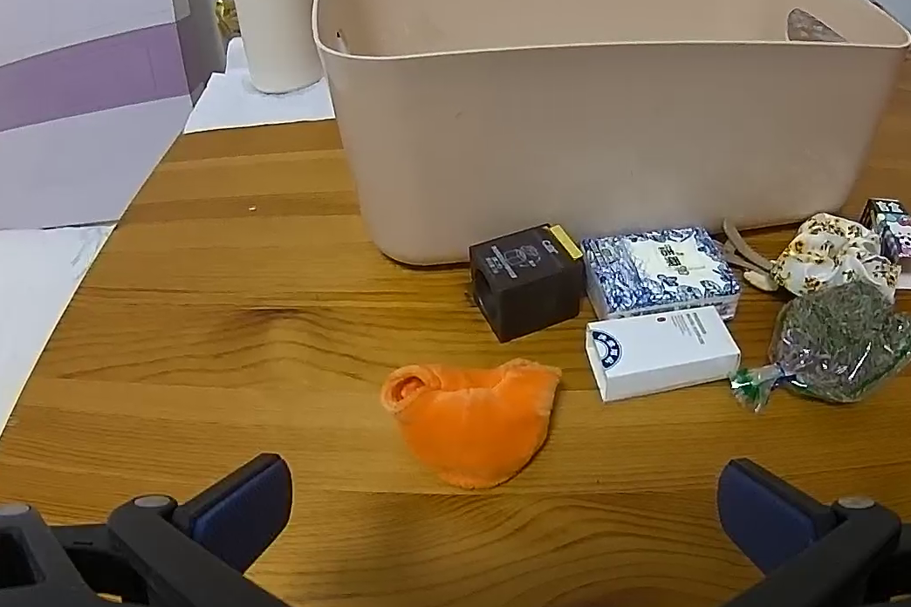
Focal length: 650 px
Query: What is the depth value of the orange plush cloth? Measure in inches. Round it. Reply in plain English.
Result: The camera is 9 in from the orange plush cloth.
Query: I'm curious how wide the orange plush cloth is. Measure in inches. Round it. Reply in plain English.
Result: I'd put it at 2 in.
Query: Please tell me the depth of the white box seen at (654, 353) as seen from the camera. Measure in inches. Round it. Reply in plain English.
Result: 10 in from the camera.
